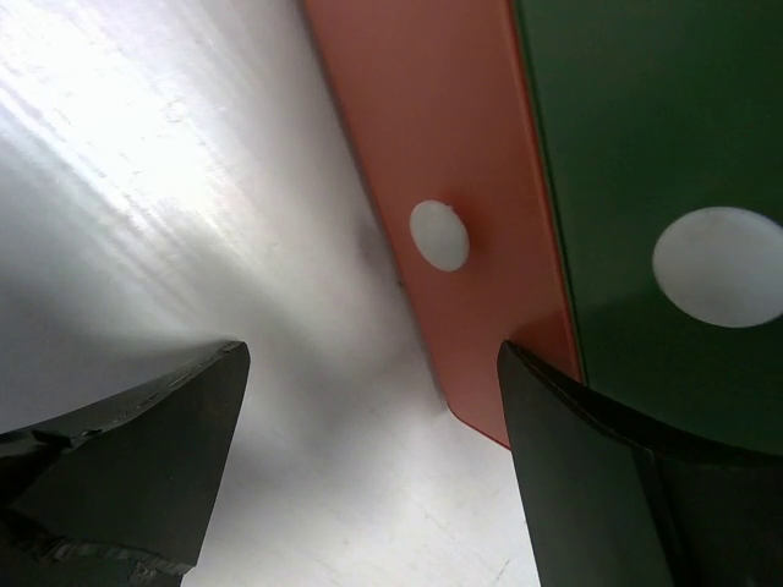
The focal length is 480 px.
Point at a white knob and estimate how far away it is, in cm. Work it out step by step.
Position in the image: (438, 232)
Edge pixels: (423, 202), (457, 269)
Apparent size = sqrt((457 - 423)**2 + (269 - 202)**2) = 75 px
True size ~ 2.1 cm
Depth = focal length * true size / apparent size = 480 * 2.1 / 75 = 13.4 cm
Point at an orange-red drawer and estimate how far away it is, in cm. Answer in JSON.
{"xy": [425, 73], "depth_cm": 10.8}
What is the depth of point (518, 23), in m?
0.083
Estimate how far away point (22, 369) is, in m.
0.117
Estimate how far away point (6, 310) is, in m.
0.113
